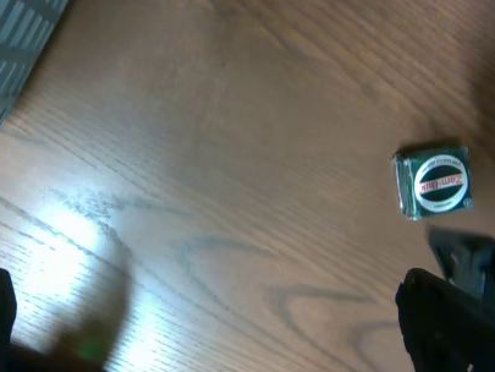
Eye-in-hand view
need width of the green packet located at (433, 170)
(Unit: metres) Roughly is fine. 0.07 m
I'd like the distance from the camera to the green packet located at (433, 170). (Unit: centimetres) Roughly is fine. 38 cm
